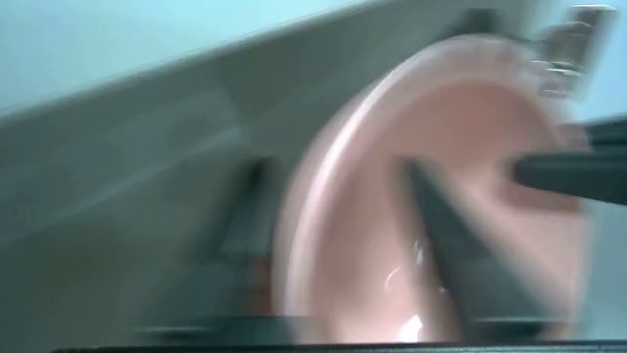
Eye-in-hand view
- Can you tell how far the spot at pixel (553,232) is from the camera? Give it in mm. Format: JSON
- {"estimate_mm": 164}
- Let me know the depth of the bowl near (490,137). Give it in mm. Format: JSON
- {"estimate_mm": 158}
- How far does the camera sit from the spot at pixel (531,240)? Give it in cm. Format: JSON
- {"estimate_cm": 16.7}
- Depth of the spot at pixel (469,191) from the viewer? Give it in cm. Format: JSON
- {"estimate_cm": 16.8}
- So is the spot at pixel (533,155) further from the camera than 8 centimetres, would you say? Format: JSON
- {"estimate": true}
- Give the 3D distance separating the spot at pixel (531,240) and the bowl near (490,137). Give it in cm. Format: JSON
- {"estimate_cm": 5.9}
